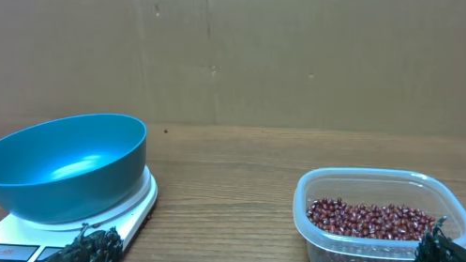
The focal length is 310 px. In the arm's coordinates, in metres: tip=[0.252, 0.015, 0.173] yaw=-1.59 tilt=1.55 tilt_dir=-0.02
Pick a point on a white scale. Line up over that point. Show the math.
White scale: at (21, 240)
Going straight down, the gripper lands: below the picture
Gap right in the picture ≈ -0.259 m
Gap up in the picture ≈ 0.162 m
Picture right, in the arm's axes = (cos(yaw), sin(yaw)) = (cos(-1.59), sin(-1.59)) = (-0.019, -1.000)
Picture up, in the arm's axes = (-sin(yaw), cos(yaw)) = (1.000, -0.019)
Move = gap right × picture right + gap up × picture up = -0.259 × (-0.019, -1.000) + 0.162 × (1.000, -0.019) = (0.167, 0.256) m
Goal = tip + move = (0.252, 0.015) + (0.167, 0.256) = (0.419, 0.271) m
Length of the move = √(0.167² + 0.256²) = 0.306 m
Lined up before the move (within 0.02 m)? 0.306 ≥ 0.02, so no
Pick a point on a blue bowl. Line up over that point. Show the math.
Blue bowl: at (64, 161)
Going straight down, the gripper lands: below the picture
Gap right in the picture ≈ -0.273 m
Gap up in the picture ≈ 0.272 m
Picture right, in the arm's axes = (cos(yaw), sin(yaw)) = (cos(-1.59), sin(-1.59)) = (-0.019, -1.000)
Picture up, in the arm's axes = (-sin(yaw), cos(yaw)) = (1.000, -0.019)
Move = gap right × picture right + gap up × picture up = -0.273 × (-0.019, -1.000) + 0.272 × (1.000, -0.019) = (0.277, 0.268) m
Goal = tip + move = (0.252, 0.015) + (0.277, 0.268) = (0.529, 0.283) m
Length of the move = √(0.277² + 0.268²) = 0.385 m
Lined up before the move (within 0.02 m)? 0.385 ≥ 0.02, so no
